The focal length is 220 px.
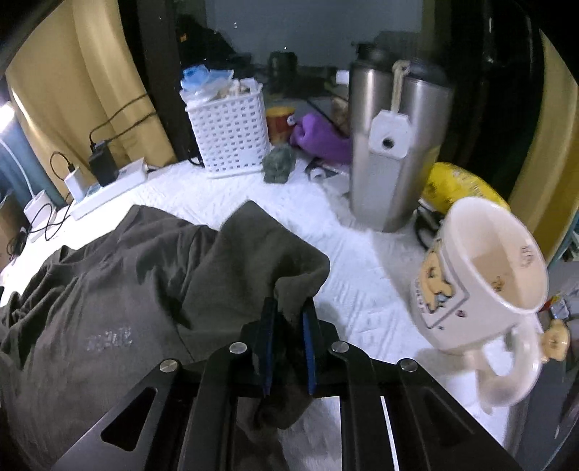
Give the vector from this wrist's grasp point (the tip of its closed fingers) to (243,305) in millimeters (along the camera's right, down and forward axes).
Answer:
(-33, 5, 27)

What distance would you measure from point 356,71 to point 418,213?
164 millimetres

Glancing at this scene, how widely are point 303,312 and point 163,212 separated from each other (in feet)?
0.735

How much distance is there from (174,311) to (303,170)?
9.21 inches

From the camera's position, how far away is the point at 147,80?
214mm

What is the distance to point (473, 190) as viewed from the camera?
195 millimetres

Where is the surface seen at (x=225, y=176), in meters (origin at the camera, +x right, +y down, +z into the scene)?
(-0.089, -0.104, 0.302)

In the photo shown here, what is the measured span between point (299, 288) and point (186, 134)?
1.168ft

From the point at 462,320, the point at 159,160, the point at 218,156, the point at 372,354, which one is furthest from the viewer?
the point at 159,160

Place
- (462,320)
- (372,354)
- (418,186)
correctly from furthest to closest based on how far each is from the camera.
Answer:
(418,186) > (372,354) > (462,320)

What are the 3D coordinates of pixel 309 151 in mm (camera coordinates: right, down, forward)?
(28, -125, 268)

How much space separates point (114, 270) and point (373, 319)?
0.847ft

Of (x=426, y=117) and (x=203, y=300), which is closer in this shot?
(x=426, y=117)

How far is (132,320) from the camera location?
159mm

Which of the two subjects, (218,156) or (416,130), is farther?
(218,156)

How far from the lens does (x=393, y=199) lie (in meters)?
0.165

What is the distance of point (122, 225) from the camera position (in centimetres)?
22.7

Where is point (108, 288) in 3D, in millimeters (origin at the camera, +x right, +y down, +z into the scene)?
(-195, 44, 181)

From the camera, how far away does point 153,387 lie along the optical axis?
5.0cm

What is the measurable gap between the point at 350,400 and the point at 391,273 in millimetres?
151

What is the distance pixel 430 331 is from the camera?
0.131 m

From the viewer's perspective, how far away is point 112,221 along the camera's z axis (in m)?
0.265

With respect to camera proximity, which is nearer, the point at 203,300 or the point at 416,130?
the point at 416,130

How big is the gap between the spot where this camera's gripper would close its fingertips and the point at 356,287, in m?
0.073

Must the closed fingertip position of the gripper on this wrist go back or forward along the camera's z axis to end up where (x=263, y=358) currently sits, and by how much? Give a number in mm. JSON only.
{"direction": "back", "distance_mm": 60}

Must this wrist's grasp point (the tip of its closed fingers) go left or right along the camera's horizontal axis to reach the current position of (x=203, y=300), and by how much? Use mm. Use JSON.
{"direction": "left", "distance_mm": 65}

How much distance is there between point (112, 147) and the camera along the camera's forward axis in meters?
0.304
